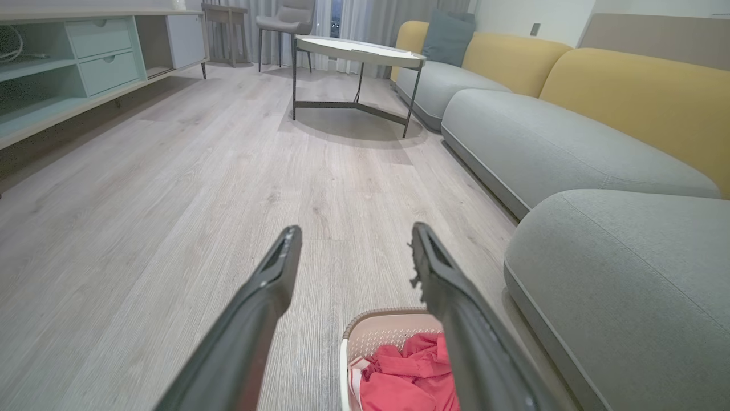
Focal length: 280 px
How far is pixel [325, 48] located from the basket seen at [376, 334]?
4.9ft.

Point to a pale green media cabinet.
[69, 63]

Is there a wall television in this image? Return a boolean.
False

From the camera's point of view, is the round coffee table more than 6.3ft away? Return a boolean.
False

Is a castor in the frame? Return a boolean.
False

